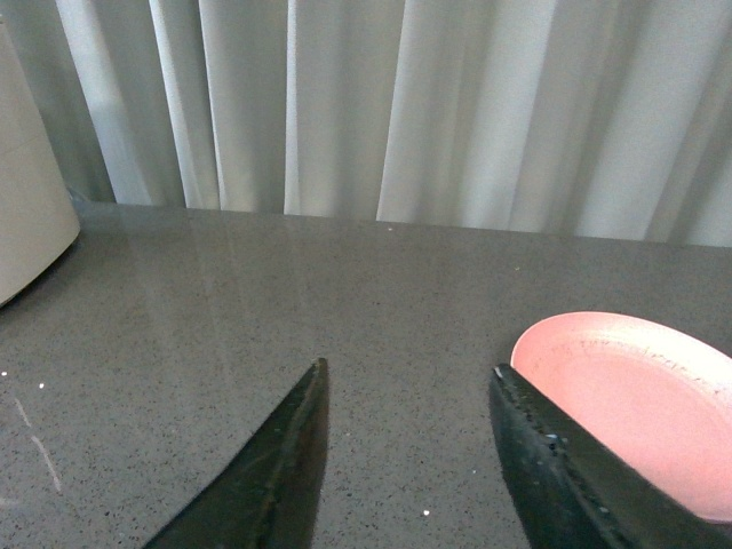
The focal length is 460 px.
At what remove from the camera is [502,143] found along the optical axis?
65.0cm

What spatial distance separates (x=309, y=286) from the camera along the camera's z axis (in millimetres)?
584

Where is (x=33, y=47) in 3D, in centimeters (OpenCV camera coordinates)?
(-49.7, -35.0, 67.8)

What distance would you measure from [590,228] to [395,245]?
31.4 cm

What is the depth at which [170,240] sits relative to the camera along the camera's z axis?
69.5 cm

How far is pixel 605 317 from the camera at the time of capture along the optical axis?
0.48 m

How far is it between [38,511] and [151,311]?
0.25 metres

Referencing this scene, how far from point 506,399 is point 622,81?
2.210 ft

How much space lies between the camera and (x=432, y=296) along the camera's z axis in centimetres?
56.2

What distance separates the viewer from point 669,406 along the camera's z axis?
16.00 inches

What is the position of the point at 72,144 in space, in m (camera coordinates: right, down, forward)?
(-0.497, -0.232, 0.767)

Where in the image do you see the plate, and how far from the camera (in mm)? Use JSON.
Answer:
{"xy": [636, 400], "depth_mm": 412}

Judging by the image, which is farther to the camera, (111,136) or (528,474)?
(111,136)

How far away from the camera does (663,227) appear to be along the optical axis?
70.5cm

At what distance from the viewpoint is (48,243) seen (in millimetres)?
583

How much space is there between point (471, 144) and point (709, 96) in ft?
1.01

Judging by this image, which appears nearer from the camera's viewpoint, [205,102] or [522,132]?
[522,132]

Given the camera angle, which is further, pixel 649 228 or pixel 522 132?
pixel 649 228
